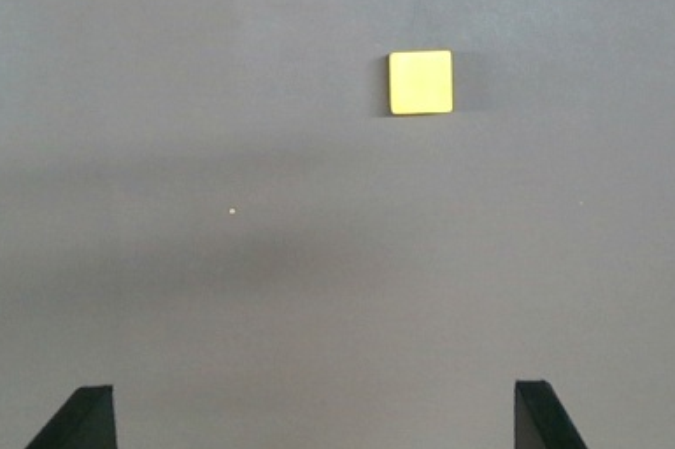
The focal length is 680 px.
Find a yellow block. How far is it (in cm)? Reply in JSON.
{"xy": [419, 76], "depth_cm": 55.6}
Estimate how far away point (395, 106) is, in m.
0.560
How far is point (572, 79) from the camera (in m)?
0.588
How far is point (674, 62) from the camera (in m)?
0.584
